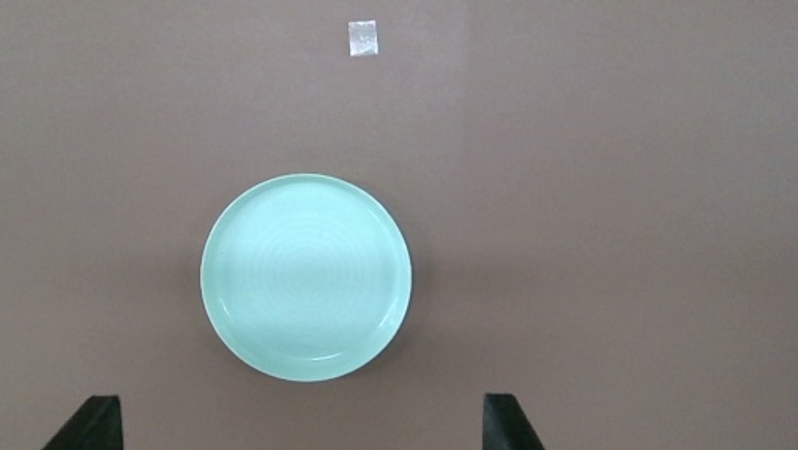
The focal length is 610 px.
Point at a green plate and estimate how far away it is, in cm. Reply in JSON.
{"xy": [308, 264], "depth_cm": 55.2}
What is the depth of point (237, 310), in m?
0.555
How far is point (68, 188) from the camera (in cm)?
55.2
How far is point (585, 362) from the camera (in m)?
0.557
